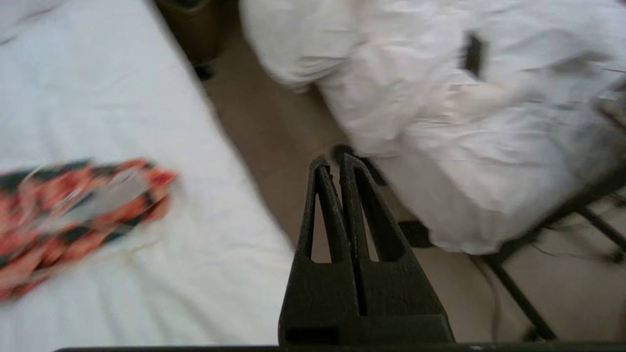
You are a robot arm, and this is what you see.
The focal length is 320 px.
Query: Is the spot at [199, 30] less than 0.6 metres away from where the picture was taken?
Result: nope
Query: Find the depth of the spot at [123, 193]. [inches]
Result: 21
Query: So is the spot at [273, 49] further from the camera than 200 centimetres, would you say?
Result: nope
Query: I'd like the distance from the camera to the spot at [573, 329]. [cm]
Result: 117
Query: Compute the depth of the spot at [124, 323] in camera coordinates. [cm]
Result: 51
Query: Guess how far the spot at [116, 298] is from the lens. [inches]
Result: 21
